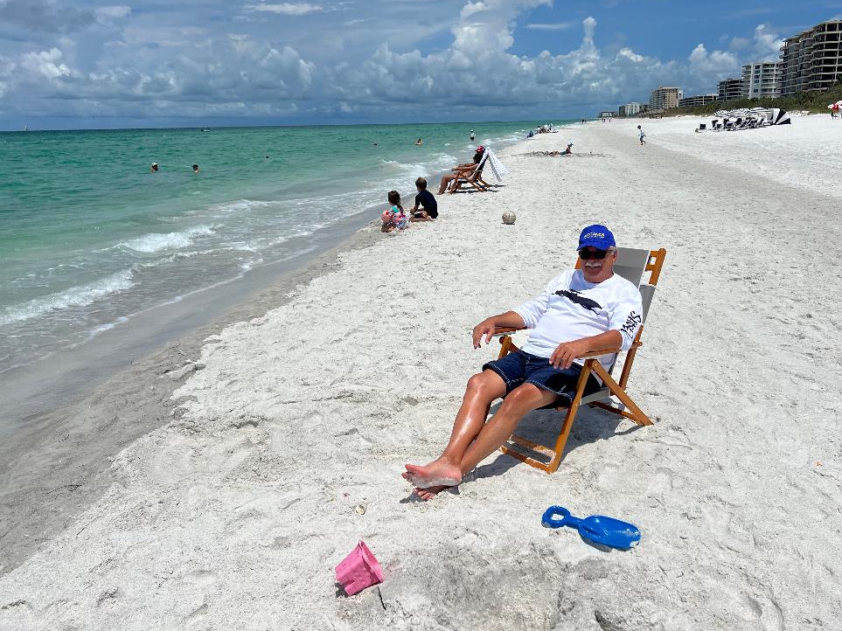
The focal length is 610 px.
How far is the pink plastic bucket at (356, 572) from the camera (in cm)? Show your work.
Edges: (339, 586), (376, 557)
Real size ≈ 19.2 cm
Size in pixels = √((376 - 339)² + (586 - 557)²) = 47 px
Distance from the camera = focal length · real size / size in pixels = 610 · 19.2 / 47 = 249.2 cm
